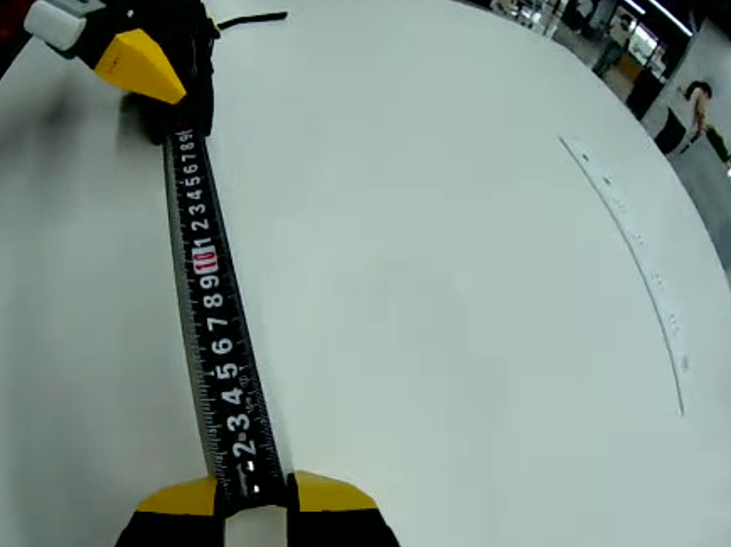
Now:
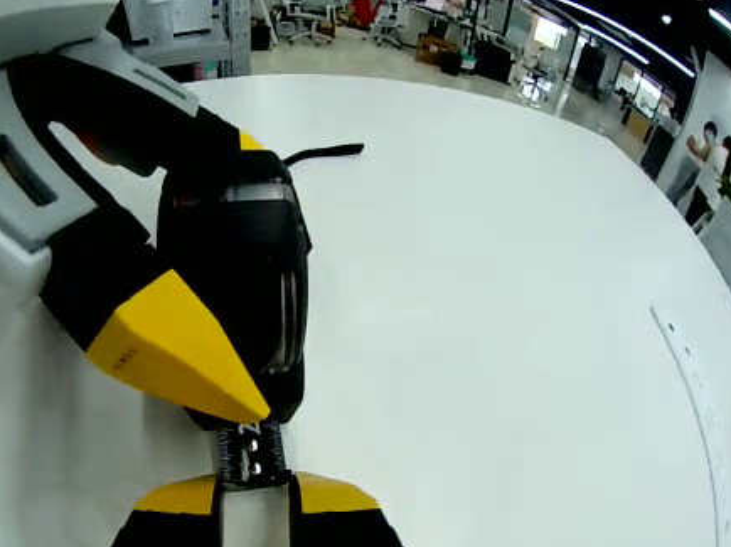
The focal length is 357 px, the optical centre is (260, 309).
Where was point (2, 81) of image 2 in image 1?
out of view
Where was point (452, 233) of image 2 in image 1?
[349, 58]
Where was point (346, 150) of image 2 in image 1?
[273, 17]
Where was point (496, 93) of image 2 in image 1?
[475, 14]
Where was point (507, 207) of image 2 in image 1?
[409, 52]
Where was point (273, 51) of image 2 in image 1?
out of view
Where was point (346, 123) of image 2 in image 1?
[279, 4]
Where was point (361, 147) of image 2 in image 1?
[285, 14]
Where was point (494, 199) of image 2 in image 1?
[397, 46]
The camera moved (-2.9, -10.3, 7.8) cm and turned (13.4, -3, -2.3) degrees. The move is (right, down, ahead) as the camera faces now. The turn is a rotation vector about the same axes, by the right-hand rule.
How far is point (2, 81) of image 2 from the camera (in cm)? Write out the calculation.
In image 1: out of view, so can't triangulate
Estimated depth ~ 6.6 cm
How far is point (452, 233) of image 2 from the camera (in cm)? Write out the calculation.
In image 1: (349, 58)
Lens distortion: too large to triangulate
Estimated depth ~ 20.9 cm
